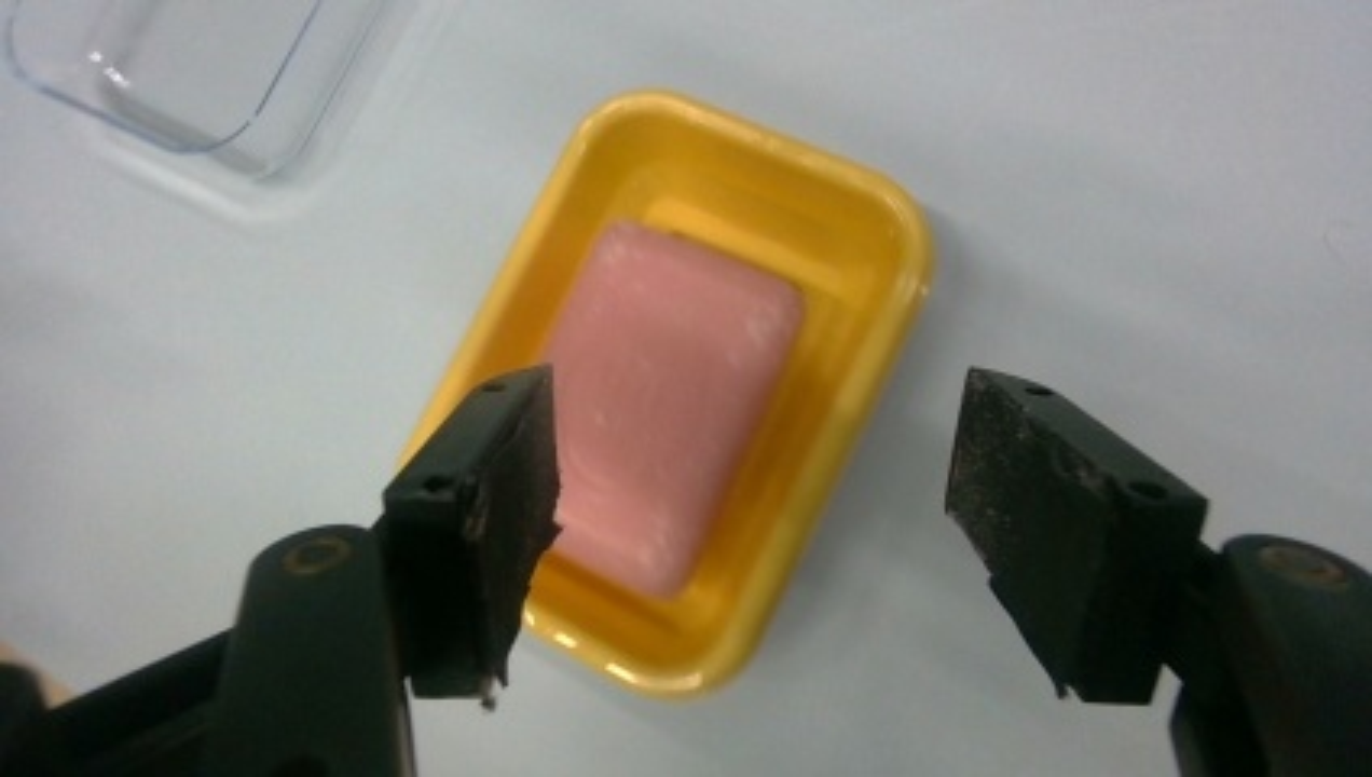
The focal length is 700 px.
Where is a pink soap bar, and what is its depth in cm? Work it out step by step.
Pixel: (677, 325)
Edges: (573, 558), (712, 251)
Span in the image = sqrt((712 - 573)^2 + (558 - 251)^2) = 337 px
Actual span ≈ 7.6 cm
Distance from the camera = focal length * actual span / span in the image = 700 * 7.6 / 337 = 15.8 cm
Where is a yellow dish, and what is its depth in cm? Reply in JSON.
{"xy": [668, 166], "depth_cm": 18.7}
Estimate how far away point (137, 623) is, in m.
0.210
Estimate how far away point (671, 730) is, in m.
0.185
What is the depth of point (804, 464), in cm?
15.6
